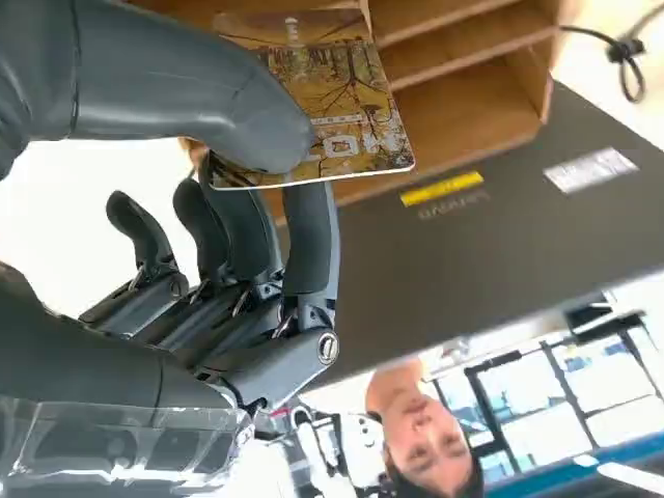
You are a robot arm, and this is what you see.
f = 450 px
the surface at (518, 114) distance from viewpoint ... 28.7 cm
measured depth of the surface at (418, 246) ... 36.9 cm
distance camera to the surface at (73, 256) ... 50.3 cm
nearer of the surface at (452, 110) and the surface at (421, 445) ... The surface at (452, 110)
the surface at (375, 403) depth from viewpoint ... 93.1 cm
